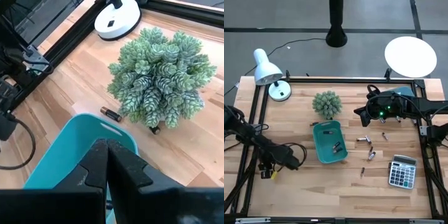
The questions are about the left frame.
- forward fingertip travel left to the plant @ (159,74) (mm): 163
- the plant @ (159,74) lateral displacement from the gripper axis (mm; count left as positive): -78
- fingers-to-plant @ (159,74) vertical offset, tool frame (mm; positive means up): +12
